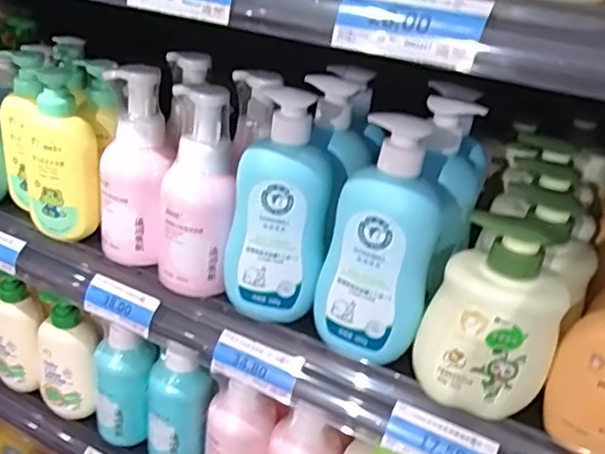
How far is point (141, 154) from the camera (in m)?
0.55
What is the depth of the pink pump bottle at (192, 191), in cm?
54.1
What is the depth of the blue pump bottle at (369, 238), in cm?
46.8
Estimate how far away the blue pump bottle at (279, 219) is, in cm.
50.9
